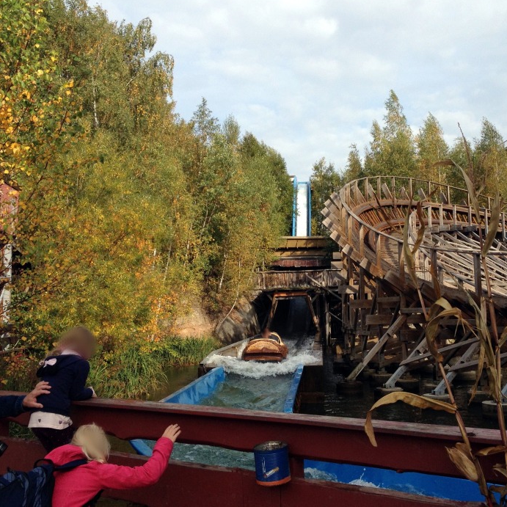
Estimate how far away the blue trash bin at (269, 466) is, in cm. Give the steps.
Edge pixels: (272, 441), (272, 486)
True span ≈ 18.6 cm
Apparent span = 486 − 441 = 45 px
Focal length ≈ 550 px
Depth = focal length × true span / apparent span = 550 × 18.6 / 45 = 227.3 cm
